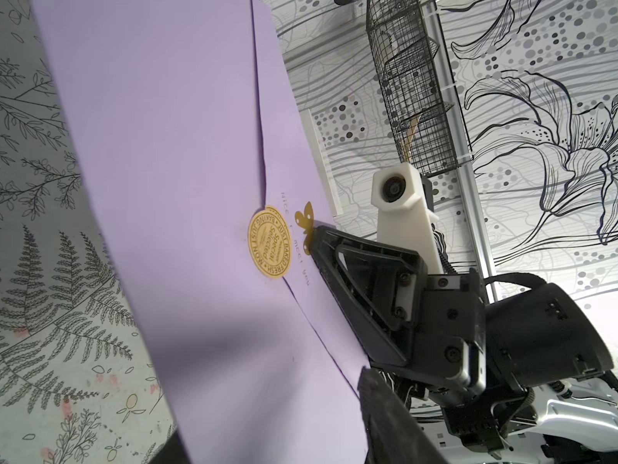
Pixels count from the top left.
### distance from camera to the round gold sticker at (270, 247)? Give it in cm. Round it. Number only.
10

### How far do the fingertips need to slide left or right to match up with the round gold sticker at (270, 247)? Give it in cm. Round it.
left: 1

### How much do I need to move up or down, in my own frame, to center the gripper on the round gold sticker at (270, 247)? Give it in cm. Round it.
up: 4

